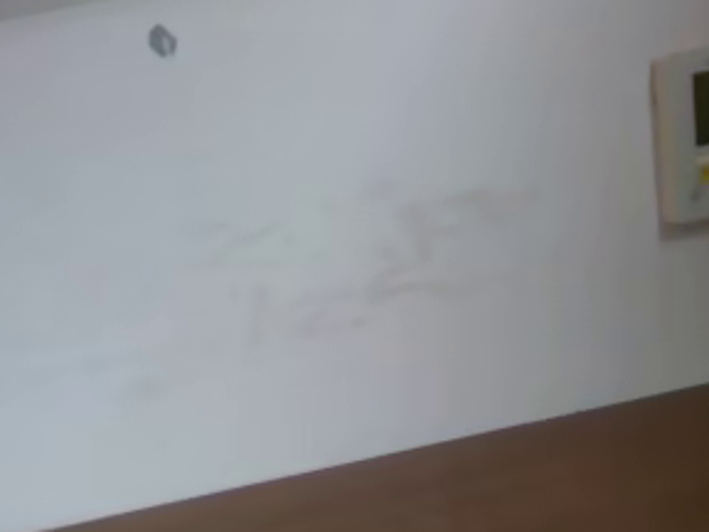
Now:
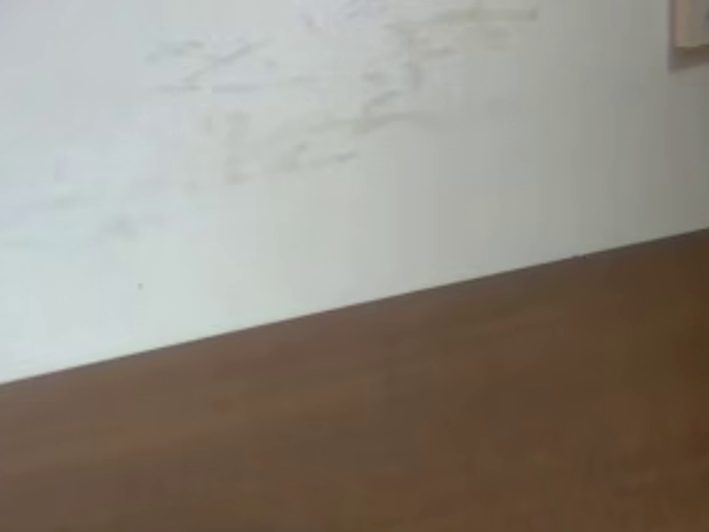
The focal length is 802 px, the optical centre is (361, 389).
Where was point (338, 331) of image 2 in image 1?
[352, 486]
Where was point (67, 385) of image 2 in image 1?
out of view
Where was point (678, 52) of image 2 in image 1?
[667, 227]
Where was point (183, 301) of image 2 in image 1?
[203, 456]
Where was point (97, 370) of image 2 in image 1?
[118, 523]
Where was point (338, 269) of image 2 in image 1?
[352, 425]
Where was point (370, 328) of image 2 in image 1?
[383, 484]
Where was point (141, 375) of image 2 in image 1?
[161, 529]
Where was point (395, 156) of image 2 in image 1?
[406, 321]
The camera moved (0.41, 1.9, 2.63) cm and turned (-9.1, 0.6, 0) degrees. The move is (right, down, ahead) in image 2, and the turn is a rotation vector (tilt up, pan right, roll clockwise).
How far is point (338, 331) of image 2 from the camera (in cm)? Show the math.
Same point in image 1: (352, 486)
Lens distortion: small
With the camera's turn undone = (352, 486) rotated by (9.1, -0.6, 0) degrees = (344, 358)
Shift in y = 358 - 331 = 27 px
Pixels from centre = 358 - 389 = -31 px
Depth = (focal length * move down - pixels from centre * move ahead) / shift = (802 * 1.9 - (-31) * 2.63) / 27 = (1523.8 - (-81.53)) / 27 = 1605.33 / 27 = 59.5 cm
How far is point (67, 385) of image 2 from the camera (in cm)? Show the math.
Same point in image 1: out of view, so can't triangulate
Depth by eye ≈ 59.8 cm
